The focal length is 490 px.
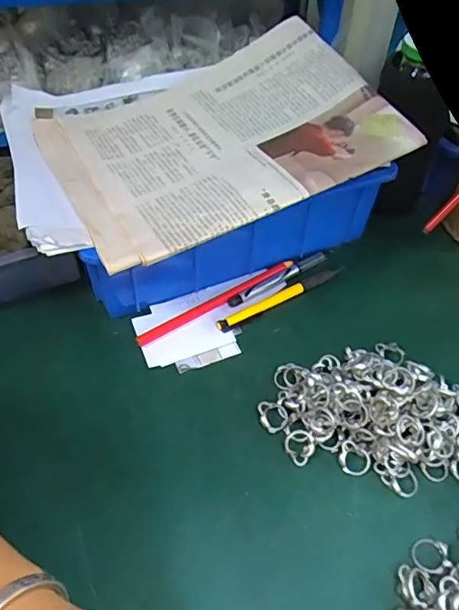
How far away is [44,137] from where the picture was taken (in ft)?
1.362

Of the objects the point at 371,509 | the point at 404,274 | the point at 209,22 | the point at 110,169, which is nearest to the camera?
the point at 371,509

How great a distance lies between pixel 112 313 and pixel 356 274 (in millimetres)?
227

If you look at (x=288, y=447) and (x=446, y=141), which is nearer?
(x=288, y=447)

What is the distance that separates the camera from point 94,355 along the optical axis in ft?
1.284

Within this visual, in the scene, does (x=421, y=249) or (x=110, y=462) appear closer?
(x=110, y=462)

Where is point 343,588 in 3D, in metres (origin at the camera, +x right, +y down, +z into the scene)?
(0.068, 0.170, 0.291)

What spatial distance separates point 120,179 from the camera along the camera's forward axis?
388mm

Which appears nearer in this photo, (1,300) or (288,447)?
(288,447)

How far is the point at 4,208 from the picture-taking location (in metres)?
0.427

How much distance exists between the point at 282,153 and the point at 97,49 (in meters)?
1.662

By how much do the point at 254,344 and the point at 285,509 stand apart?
0.134 metres

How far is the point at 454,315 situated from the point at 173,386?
0.262 metres

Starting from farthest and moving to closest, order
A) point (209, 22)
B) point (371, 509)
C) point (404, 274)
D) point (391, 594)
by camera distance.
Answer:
point (209, 22)
point (404, 274)
point (371, 509)
point (391, 594)

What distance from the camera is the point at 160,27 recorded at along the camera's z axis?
1.561m

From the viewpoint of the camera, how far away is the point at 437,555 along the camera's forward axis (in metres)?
0.303

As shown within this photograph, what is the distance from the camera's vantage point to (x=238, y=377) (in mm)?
386

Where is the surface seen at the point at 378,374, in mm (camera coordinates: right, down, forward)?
(107, 50, 352)

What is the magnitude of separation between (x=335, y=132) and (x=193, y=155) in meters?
0.121

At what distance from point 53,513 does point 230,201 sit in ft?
0.799

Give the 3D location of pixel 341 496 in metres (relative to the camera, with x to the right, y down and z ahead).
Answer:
(0.075, 0.130, 0.329)

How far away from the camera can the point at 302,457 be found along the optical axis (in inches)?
13.42

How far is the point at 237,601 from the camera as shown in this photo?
285 millimetres
